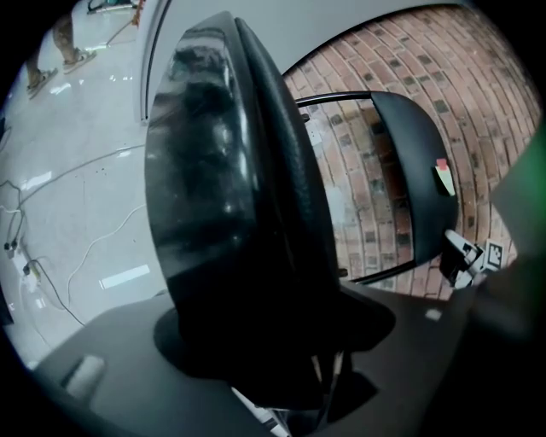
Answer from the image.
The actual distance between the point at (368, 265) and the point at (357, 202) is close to 9.6 inches.
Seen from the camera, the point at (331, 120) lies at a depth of 15.0 inches.
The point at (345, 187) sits 16.4 inches from the camera.
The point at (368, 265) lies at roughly 16.1 inches from the camera.
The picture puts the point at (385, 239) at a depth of 14.0 inches.
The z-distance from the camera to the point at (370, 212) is 14.8 inches.
